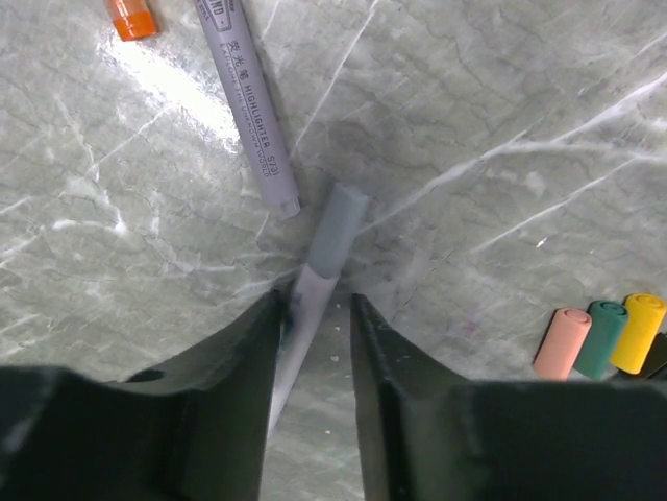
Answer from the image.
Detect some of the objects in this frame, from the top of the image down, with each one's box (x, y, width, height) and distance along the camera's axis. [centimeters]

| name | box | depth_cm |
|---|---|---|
| yellow roll | [611, 294, 56, 80] | 15.1 |
| green roll | [574, 301, 54, 79] | 15.2 |
| pink roll | [533, 308, 59, 72] | 15.3 |

